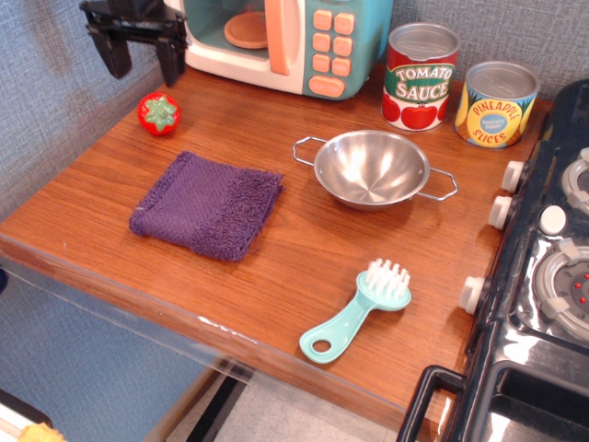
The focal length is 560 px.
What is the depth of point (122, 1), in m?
0.464
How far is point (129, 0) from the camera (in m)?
0.461
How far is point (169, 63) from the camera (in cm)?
49.2
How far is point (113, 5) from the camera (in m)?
0.471
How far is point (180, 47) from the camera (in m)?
0.486
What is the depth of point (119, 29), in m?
0.499
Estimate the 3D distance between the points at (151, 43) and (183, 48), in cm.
3.2
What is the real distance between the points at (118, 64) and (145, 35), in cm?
5.1
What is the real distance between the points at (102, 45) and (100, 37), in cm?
0.8
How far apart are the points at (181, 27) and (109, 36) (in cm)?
7.6
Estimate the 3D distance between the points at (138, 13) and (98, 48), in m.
0.062
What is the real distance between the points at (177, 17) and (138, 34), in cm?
4.5
